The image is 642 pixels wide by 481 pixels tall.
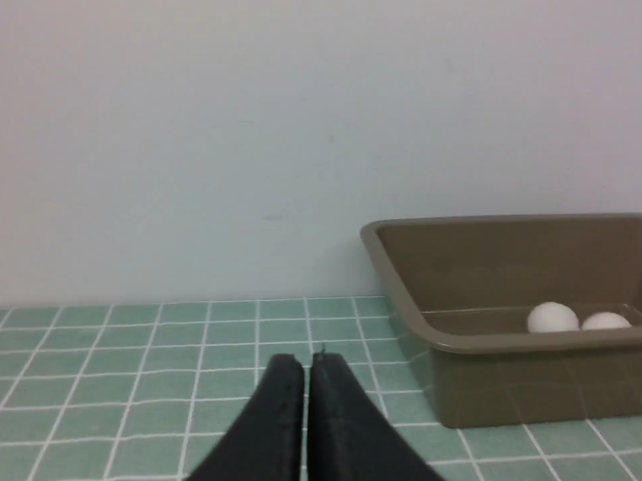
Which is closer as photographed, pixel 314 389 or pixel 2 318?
pixel 314 389

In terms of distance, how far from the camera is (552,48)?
1.739ft

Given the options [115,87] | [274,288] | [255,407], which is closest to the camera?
[255,407]

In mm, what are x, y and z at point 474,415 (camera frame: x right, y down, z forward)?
(109, 124, 433)

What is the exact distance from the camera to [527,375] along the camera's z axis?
16.05 inches

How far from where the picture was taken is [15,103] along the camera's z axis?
0.504 metres

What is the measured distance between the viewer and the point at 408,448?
82mm

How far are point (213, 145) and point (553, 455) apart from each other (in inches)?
14.43

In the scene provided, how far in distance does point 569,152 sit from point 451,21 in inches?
6.65

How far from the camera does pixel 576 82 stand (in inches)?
21.45

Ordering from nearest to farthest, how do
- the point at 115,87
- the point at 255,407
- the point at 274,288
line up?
the point at 255,407 < the point at 115,87 < the point at 274,288

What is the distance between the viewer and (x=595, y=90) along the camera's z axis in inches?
21.62

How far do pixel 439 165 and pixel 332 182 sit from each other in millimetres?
99

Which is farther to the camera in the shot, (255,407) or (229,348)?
(229,348)

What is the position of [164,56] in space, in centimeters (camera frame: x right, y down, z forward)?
(-13.0, -15.3, 49.9)

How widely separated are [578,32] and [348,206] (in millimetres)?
245

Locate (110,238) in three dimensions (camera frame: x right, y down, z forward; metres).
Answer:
(-0.199, -0.002, 0.565)

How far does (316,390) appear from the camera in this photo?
0.099m

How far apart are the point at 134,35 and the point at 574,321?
1.439 feet

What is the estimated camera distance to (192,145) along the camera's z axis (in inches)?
21.03

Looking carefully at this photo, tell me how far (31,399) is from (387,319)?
330 millimetres

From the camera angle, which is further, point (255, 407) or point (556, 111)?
point (556, 111)

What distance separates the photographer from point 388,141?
55.3 cm
